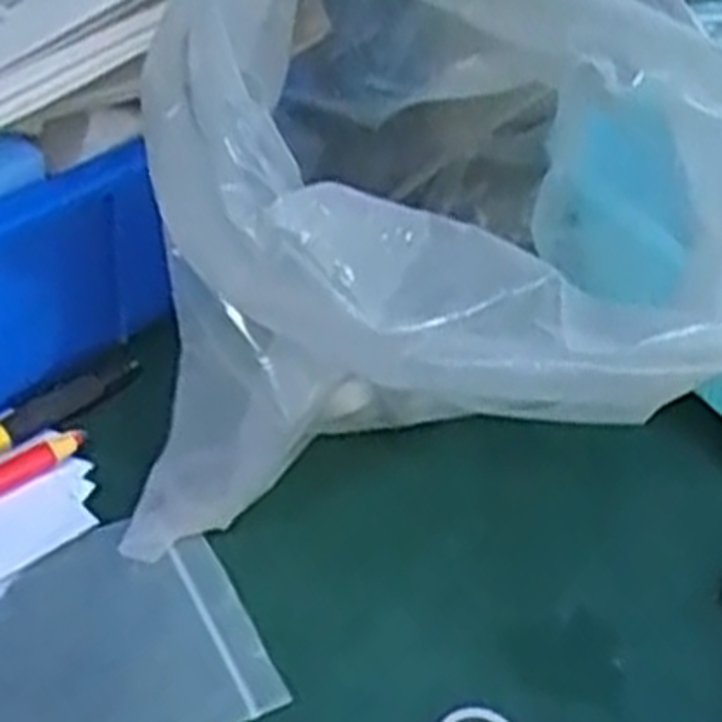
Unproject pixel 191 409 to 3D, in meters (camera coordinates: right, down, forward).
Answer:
(-0.054, 0.015, 0.387)

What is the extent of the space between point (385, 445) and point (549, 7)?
0.161 metres

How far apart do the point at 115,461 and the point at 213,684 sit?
3.58 inches

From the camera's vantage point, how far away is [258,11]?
331 millimetres

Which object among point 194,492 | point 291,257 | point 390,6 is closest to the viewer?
point 291,257

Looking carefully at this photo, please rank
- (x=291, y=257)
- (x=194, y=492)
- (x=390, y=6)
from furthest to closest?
(x=194, y=492) → (x=390, y=6) → (x=291, y=257)

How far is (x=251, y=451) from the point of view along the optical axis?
0.363 metres

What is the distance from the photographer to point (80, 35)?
34.4 cm

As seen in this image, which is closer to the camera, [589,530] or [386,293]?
[386,293]

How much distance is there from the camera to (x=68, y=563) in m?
0.370

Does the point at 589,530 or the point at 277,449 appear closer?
the point at 277,449

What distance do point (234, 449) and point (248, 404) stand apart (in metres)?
0.016

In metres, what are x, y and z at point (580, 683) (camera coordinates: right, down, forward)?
(0.066, 0.096, 0.354)

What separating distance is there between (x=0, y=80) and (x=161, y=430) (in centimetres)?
11.9

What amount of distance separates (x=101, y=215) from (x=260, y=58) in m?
0.086

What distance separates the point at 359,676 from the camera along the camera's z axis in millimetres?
350

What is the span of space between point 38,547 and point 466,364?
0.159 metres

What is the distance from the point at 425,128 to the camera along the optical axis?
42.6 centimetres

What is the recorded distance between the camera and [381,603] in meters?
0.368

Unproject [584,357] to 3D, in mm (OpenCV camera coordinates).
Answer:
(55, -1, 292)

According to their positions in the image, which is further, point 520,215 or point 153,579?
point 520,215

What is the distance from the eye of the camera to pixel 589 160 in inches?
14.89

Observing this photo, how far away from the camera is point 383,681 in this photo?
34.9cm
